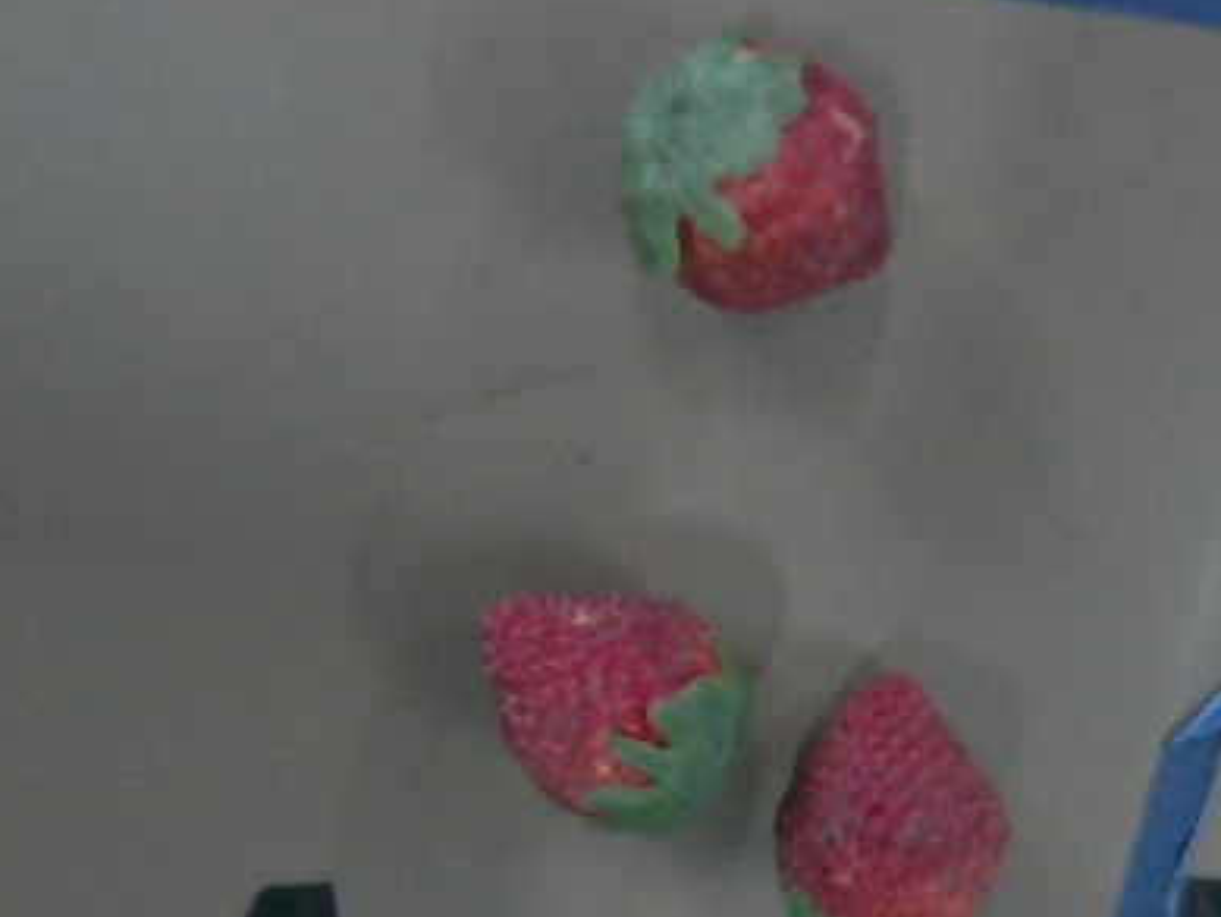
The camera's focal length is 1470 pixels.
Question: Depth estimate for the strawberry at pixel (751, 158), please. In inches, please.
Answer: 6

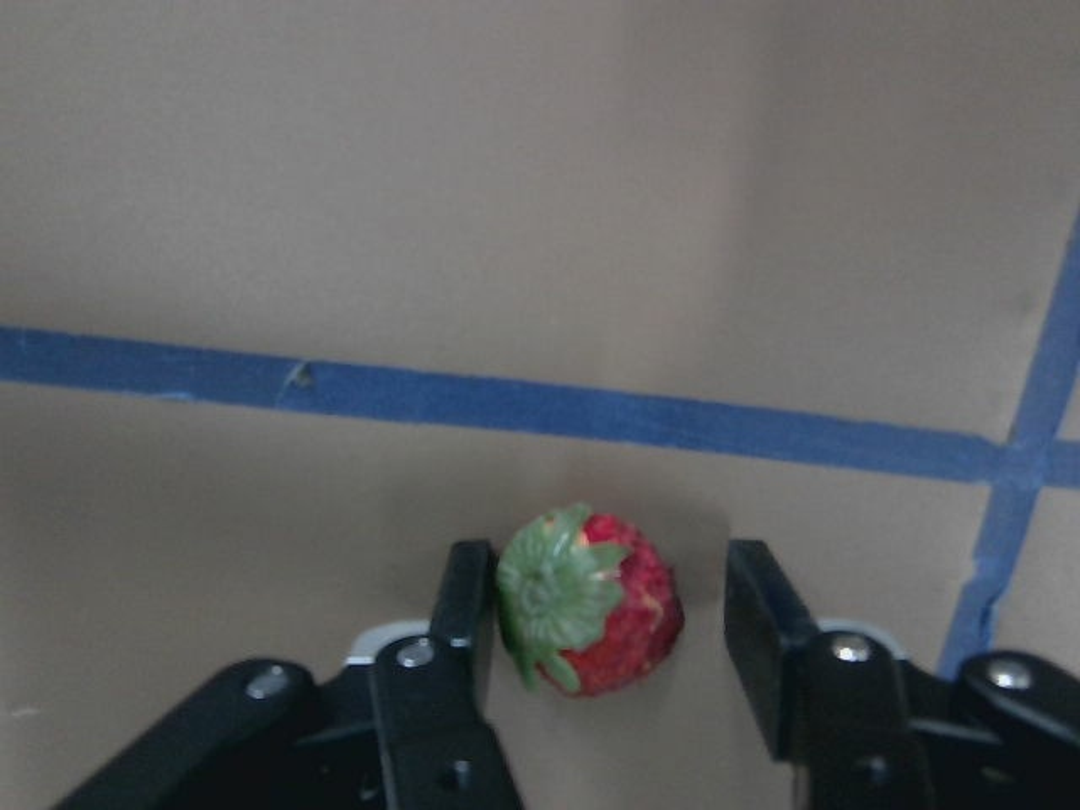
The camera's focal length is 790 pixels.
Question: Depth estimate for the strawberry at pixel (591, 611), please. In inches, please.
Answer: 5

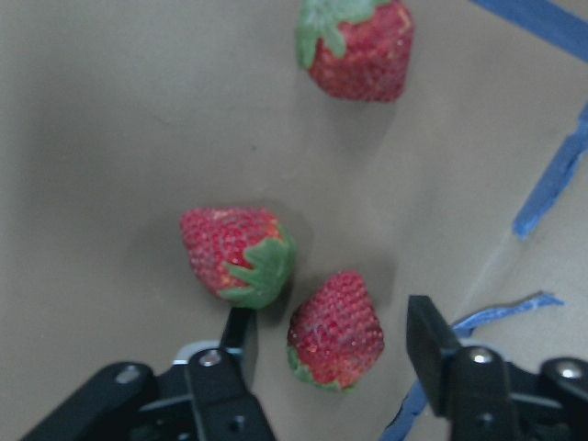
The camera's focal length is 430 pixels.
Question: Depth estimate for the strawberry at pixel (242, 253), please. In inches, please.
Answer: 5

